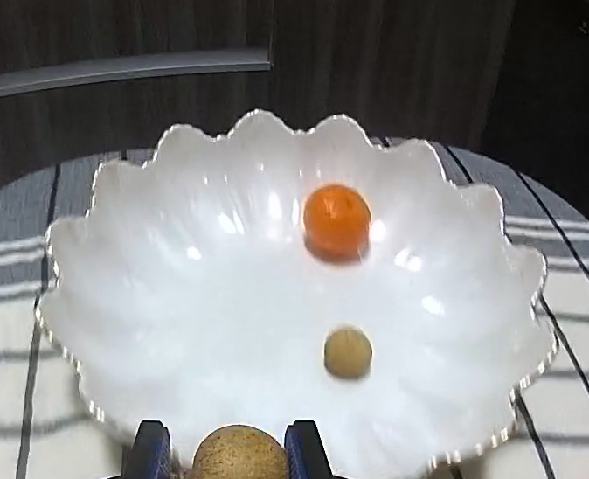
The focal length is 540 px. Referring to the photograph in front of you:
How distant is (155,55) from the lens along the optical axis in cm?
78.5

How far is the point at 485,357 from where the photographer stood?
0.30 meters

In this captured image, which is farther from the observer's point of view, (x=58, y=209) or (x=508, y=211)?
(x=508, y=211)

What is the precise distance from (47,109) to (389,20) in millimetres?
569

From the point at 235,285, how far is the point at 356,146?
13.9 centimetres

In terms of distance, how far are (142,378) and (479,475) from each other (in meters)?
0.20

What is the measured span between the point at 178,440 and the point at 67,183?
28.3 centimetres

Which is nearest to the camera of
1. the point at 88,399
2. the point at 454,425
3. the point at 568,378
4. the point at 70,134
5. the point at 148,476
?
the point at 148,476

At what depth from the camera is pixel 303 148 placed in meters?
0.40

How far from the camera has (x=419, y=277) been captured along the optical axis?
365mm

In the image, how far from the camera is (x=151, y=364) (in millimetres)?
291

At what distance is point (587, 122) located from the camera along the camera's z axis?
2.239 ft

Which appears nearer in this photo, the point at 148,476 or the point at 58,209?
the point at 148,476

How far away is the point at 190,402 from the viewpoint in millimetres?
277

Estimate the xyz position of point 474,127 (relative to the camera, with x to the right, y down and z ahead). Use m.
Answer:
(0.354, -0.223, 0.998)

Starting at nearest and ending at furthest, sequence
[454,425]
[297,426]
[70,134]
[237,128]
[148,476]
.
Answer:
[148,476]
[297,426]
[454,425]
[237,128]
[70,134]

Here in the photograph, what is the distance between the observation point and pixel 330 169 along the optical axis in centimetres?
40.1

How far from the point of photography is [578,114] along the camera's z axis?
2.302ft

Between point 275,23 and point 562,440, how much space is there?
2.320ft

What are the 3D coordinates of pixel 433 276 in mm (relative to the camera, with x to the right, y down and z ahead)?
(95, 24, 360)

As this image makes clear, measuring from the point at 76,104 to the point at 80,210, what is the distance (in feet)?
1.53

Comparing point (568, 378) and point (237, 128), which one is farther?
point (237, 128)

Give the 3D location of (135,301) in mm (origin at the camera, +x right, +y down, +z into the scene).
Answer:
(-97, 37, 317)
